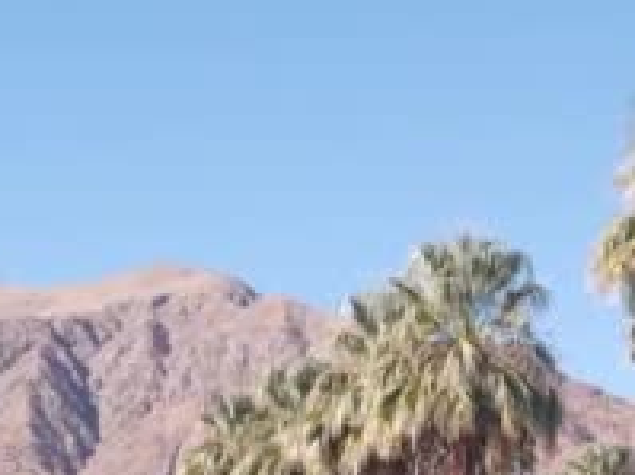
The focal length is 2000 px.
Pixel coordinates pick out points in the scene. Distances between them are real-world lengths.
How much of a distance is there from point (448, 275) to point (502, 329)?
5.65 ft

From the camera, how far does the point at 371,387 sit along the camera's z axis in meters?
45.8

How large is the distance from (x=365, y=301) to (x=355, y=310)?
30.8 inches

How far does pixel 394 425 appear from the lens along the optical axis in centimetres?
4402

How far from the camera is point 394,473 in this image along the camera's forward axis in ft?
156

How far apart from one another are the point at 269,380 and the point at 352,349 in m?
17.7

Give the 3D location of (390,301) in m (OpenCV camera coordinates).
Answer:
(1.67, 1.45, 45.76)

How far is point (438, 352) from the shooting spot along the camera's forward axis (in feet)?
145

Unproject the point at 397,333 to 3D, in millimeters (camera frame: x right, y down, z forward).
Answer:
(1781, 2134, 44838)

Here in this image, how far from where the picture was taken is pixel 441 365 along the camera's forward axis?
43.6 m

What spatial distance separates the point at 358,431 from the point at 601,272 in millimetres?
11966

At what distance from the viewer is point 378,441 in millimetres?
44962

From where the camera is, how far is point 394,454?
44.9 metres

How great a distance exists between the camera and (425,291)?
44.6 meters

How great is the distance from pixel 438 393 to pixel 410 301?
262 centimetres

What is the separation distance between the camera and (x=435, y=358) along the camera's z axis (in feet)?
144

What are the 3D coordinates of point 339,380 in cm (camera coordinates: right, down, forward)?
(59, 368, 5195)
